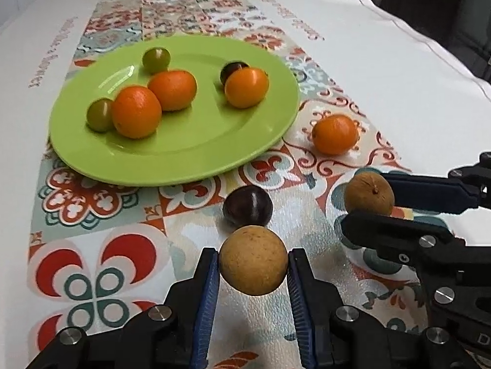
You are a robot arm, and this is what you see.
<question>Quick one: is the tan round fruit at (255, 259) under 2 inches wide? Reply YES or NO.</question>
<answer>YES</answer>
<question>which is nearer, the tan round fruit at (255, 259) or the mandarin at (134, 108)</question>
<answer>tan round fruit</answer>
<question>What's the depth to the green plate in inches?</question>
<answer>8.8</answer>
